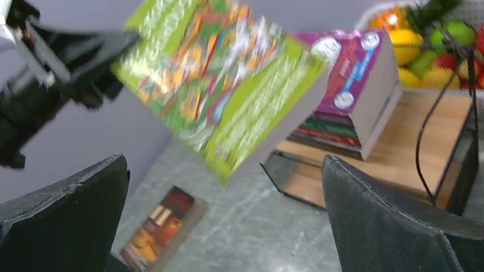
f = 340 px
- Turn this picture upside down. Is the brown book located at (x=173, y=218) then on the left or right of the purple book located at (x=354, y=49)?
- right
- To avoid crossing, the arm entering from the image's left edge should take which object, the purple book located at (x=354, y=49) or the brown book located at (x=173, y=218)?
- the brown book
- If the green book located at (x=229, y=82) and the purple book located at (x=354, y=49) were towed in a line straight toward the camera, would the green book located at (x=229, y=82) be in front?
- yes
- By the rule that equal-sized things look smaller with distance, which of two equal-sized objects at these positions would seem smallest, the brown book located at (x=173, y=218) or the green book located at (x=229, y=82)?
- the brown book
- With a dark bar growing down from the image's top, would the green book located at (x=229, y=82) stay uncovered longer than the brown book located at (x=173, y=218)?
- no
